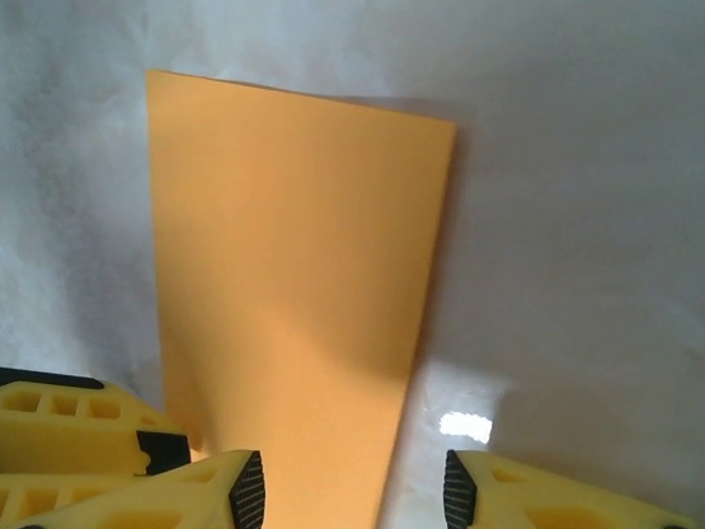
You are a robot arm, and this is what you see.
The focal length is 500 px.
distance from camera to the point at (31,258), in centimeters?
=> The depth is 24 cm.
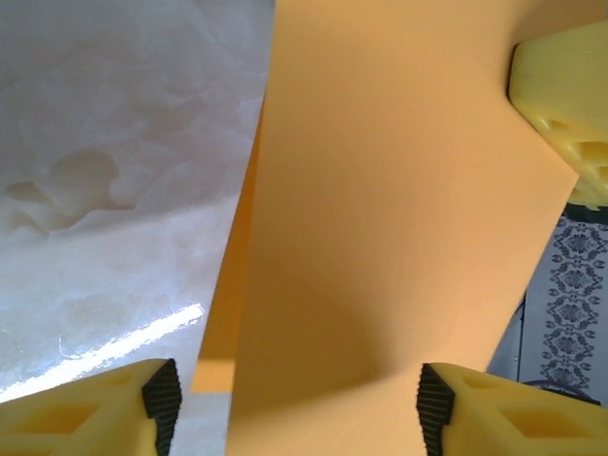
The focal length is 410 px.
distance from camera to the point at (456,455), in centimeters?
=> The depth is 7 cm.
